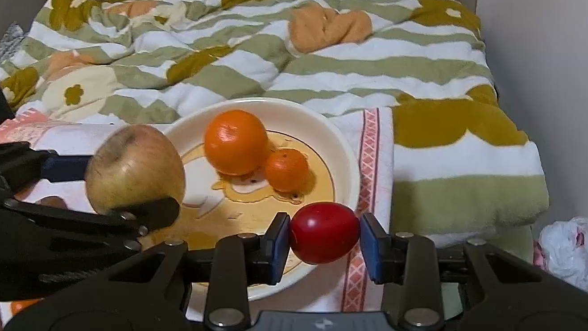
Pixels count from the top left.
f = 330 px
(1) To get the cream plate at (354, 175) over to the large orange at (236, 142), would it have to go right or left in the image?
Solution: Left.
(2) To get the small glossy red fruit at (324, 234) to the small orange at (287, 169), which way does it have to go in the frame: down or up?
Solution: Up.
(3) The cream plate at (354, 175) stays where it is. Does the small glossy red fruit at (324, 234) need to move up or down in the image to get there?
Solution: Up.
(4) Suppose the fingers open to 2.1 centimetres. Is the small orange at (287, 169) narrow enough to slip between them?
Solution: Nope.
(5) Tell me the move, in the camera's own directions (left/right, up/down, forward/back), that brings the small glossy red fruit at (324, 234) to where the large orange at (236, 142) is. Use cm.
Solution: Left: 7.2 centimetres, then up: 3.8 centimetres, then forward: 13.8 centimetres.
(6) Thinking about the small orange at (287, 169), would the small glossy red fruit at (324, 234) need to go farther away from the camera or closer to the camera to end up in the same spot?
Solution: Farther.
